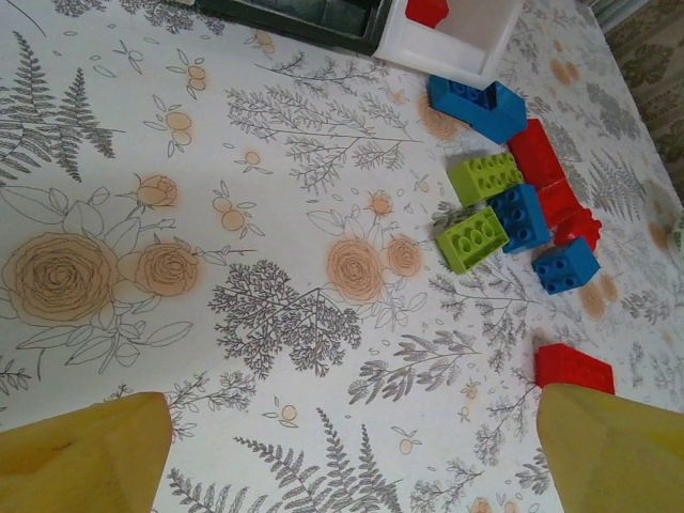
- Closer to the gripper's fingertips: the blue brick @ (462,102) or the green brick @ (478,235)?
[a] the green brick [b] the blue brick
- [a]
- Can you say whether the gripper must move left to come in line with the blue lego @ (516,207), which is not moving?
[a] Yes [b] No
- [b]
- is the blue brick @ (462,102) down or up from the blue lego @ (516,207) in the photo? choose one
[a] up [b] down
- [a]
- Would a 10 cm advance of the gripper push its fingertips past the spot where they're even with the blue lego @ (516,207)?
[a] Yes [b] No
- [b]
